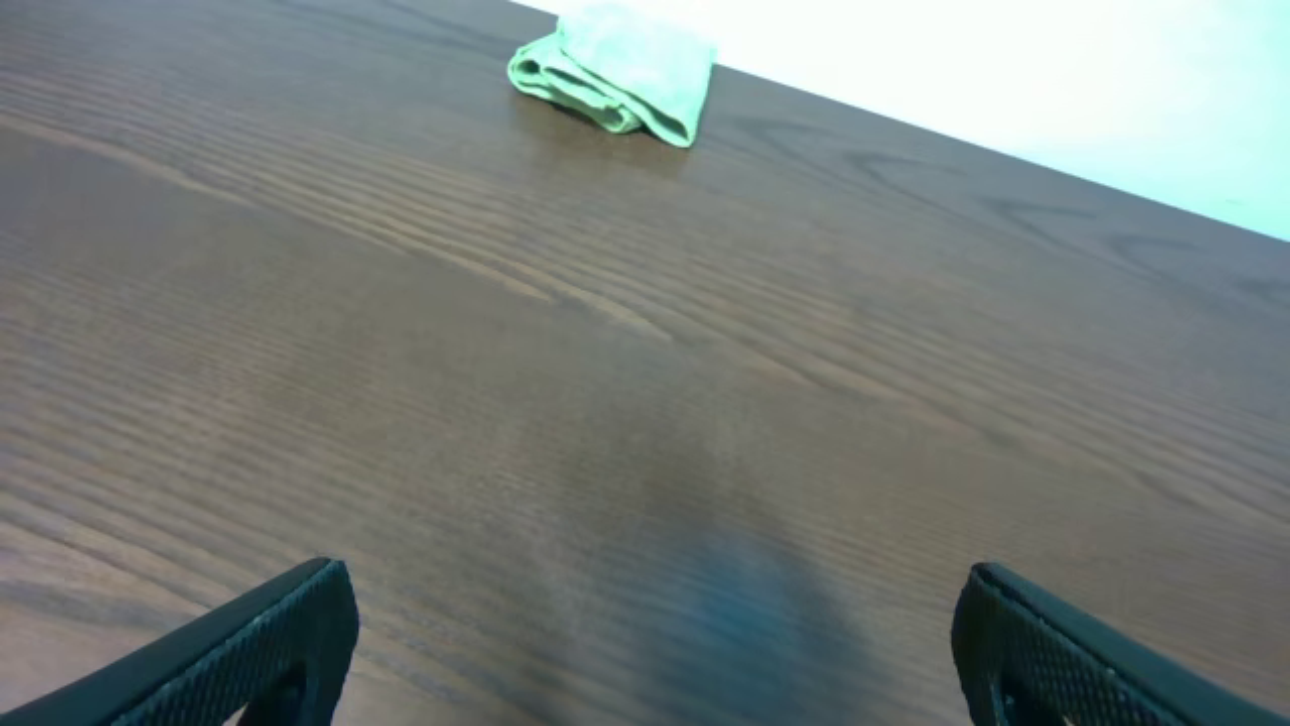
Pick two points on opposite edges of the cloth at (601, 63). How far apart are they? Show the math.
Physical span ≈ 12.1 cm
Endpoints: (537, 41), (704, 100)
Span in the image = sqrt((704 - 537)^2 + (100 - 41)^2) = 177 px
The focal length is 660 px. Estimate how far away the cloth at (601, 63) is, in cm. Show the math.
Depth = focal length * physical span / span in the image = 660 * 12.1 / 177 = 45.1 cm
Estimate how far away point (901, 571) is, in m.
0.259
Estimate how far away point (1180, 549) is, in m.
0.295
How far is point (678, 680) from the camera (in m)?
0.214
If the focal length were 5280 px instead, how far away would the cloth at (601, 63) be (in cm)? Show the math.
Depth = focal length * physical span / span in the image = 5280 * 12.1 / 177 = 360.9 cm
